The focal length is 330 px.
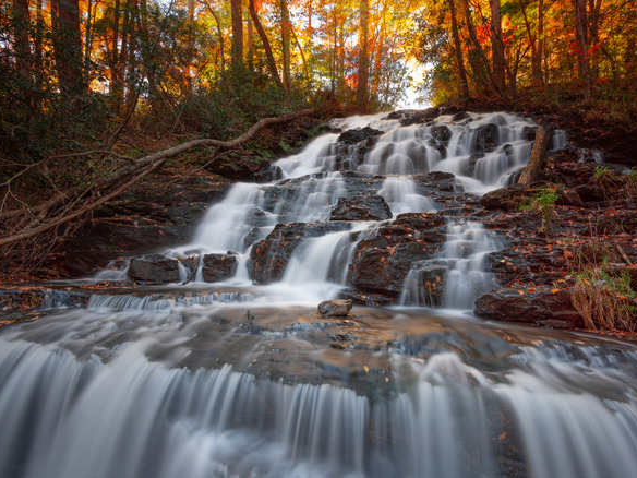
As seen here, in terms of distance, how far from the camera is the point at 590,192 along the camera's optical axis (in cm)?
642

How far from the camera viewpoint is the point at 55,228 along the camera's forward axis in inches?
265

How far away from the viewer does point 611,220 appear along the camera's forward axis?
5.09m

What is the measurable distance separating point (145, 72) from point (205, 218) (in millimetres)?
3506

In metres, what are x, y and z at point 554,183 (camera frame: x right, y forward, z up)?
(5.73, 7.52, 1.33)

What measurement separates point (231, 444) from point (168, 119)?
11148 mm

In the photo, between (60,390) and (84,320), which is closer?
(60,390)

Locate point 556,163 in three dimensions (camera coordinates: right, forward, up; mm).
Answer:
(6455, 8392, 2043)

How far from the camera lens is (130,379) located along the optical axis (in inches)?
130

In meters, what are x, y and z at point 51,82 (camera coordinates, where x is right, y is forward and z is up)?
(-4.78, 6.58, 2.84)

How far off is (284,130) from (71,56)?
28.7 ft

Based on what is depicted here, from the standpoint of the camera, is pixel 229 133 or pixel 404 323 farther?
pixel 229 133

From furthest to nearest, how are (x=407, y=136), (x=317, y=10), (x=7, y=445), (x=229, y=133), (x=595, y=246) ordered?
1. (x=317, y=10)
2. (x=407, y=136)
3. (x=229, y=133)
4. (x=595, y=246)
5. (x=7, y=445)

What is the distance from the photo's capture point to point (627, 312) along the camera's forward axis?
3.34 meters

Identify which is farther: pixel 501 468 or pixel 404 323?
pixel 404 323

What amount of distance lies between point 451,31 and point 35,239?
15.6m

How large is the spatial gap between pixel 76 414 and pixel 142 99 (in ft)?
30.1

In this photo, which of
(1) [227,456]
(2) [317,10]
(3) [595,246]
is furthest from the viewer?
(2) [317,10]

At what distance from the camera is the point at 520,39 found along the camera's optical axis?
14.2 m

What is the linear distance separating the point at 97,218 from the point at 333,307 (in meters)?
6.00

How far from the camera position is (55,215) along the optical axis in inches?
266

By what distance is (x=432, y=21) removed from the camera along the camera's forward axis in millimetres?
14393

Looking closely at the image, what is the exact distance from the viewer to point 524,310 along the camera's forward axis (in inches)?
151
